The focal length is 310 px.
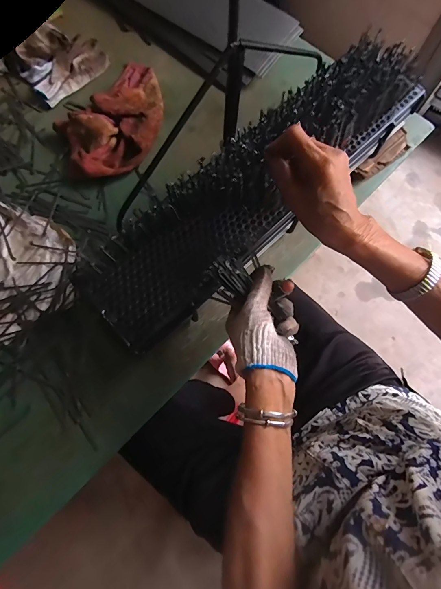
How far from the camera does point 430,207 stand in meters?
1.217

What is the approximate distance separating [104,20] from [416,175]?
1.211m

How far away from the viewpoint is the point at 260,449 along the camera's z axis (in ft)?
0.990

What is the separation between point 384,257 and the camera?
0.337m

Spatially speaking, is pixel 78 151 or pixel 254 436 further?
pixel 78 151

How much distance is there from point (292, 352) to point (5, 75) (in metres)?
0.774

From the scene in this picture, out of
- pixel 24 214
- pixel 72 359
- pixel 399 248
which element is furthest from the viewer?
pixel 24 214

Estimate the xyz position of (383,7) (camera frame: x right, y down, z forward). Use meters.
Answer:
(0.581, -1.021, 1.121)

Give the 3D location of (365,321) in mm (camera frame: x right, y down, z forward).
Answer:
(511, 96, 1111)

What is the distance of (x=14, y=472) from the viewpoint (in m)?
0.434

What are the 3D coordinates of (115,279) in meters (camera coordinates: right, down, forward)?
(-0.138, -0.020, 0.414)

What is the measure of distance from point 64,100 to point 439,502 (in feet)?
2.666

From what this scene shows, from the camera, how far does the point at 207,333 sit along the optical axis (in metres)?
0.487

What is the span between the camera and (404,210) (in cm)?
122.5

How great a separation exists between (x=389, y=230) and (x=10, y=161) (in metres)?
1.233

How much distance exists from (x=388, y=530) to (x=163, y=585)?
36.62 inches

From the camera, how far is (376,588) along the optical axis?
221mm

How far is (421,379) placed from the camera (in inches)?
42.00

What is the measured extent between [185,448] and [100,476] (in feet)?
1.707

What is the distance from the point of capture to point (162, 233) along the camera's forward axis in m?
0.430

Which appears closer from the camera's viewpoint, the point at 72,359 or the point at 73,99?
the point at 72,359

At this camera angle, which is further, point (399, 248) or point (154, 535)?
point (154, 535)

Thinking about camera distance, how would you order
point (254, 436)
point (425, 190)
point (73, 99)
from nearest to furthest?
point (254, 436) → point (73, 99) → point (425, 190)
